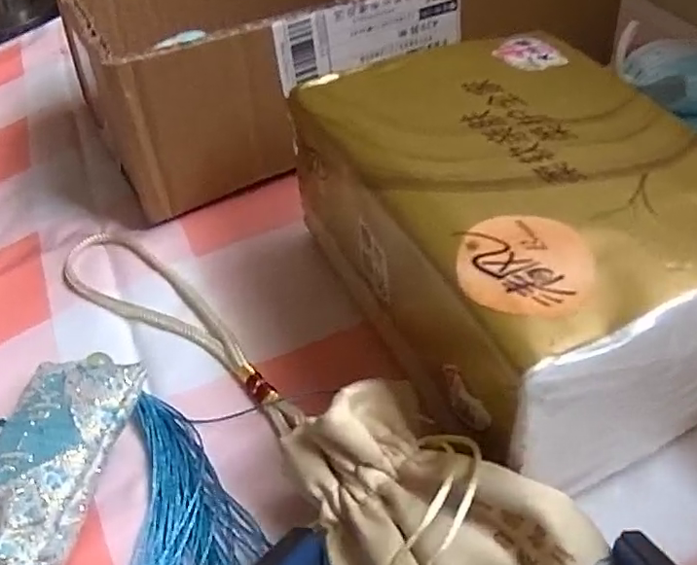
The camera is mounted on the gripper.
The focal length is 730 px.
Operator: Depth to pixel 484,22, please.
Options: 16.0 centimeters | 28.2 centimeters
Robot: 28.2 centimeters
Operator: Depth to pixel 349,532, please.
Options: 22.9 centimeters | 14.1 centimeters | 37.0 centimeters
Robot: 14.1 centimeters
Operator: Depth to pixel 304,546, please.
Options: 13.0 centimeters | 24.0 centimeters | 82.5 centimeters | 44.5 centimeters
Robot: 13.0 centimeters
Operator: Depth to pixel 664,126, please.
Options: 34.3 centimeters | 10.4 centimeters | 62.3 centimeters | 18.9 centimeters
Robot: 18.9 centimeters
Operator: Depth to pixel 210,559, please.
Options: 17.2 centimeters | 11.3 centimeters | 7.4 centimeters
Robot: 17.2 centimeters
